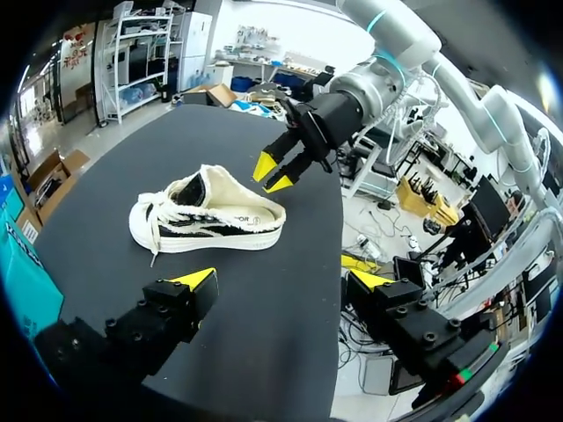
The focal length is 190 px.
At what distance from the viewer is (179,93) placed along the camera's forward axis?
2929mm

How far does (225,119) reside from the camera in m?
0.610

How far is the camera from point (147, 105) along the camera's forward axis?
2.345 m

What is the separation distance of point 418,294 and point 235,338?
0.737 feet

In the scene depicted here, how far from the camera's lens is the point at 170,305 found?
0.061 metres

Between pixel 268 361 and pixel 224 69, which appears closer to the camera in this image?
pixel 268 361

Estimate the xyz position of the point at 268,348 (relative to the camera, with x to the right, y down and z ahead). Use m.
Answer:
(-0.019, 0.189, 0.193)

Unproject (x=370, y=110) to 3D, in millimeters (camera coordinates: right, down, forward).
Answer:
(135, -148, 237)

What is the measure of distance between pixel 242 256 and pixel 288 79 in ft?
14.215

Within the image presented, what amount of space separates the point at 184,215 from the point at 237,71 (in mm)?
4861

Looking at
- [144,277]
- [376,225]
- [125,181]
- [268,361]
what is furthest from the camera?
[376,225]

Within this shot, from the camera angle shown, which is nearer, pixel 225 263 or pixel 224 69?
pixel 225 263

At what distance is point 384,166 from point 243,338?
193.0 cm

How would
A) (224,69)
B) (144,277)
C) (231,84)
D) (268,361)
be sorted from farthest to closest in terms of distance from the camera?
(231,84), (224,69), (144,277), (268,361)

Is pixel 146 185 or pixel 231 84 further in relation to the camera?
pixel 231 84

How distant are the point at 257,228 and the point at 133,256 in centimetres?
21.6

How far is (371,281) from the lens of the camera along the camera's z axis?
8.2 centimetres

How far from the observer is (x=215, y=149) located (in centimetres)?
45.8

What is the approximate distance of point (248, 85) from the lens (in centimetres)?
362.7

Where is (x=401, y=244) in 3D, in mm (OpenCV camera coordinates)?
(1132, 372, 1494)

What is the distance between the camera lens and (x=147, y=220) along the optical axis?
0.712 ft

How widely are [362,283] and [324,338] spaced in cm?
20.2

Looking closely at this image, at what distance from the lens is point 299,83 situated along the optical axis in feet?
11.332
